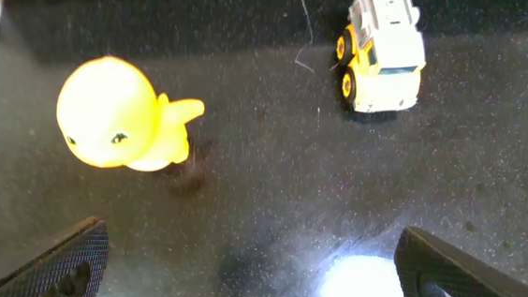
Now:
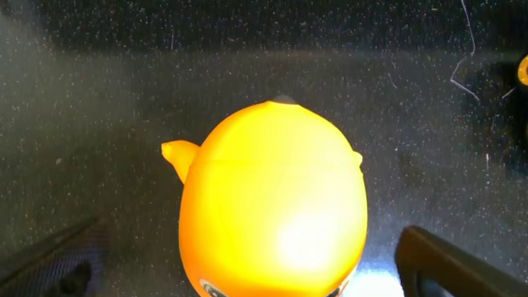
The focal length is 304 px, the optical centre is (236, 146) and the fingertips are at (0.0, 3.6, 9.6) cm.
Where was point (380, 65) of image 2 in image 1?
[247, 55]
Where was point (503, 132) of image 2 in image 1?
[330, 92]
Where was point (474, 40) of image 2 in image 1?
[312, 33]
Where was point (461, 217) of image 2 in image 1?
[299, 150]
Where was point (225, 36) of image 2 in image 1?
[143, 44]
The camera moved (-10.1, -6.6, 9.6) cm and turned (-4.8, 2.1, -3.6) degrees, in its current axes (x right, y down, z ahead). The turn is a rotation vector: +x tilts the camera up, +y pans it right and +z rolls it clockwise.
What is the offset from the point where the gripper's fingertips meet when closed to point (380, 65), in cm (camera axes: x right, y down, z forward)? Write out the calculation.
Match in image 1: (247, 55)
Lens distortion: small
Without the rotation = (247, 55) rotated by (4.8, -2.1, 3.6) degrees = (243, 27)
Disparity in x = 243 - 380 = -137 px
Pixels from centre = 243 - 236 = 7 px
Depth = (focal length * move right - pixels from centre * move ahead) / disparity = (304 * (-10.1) - 7 * 9.6) / (-137) = (-3070.4 - 67.2) / (-137) = -3137.6 / (-137) = 22.9 cm
Right of the camera = (x - centre x) * depth / focal length = (380 - 236) * 22.9 / 304 = 10.8 cm
Down from the camera = (y - centre y) * depth / focal length = (65 - 146) * 22.9 / 304 = -6.1 cm
From the fingertips = (right, down, depth) - fingertips = (10.8, -6.1, 22.9) - (0.0, 3.6, 9.6) = (10.8, -9.7, 13.3) cm
Is that point where the fingertips would close? no
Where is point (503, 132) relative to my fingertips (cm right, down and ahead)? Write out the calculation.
Match in image 1: (330, 92)
Lens distortion: small
Without the rotation = (330, 92) rotated by (4.8, -2.1, 3.6) degrees = (323, 72)
Disparity in x = 323 - 503 = -180 px
Pixels from centre = 323 - 236 = 87 px
Depth = (focal length * move right - pixels from centre * move ahead) / disparity = (304 * (-10.1) - 87 * 9.6) / (-180) = (-3070.4 - 835.2) / (-180) = -3905.6 / (-180) = 21.7 cm
Right of the camera ~ 19.3 cm
Down from the camera ~ -1.0 cm
From the fingertips = (right, down, depth) - fingertips = (19.3, -1.0, 21.7) - (0.0, 3.6, 9.6) = (19.3, -4.6, 12.1) cm
Is that point where the fingertips would close? no
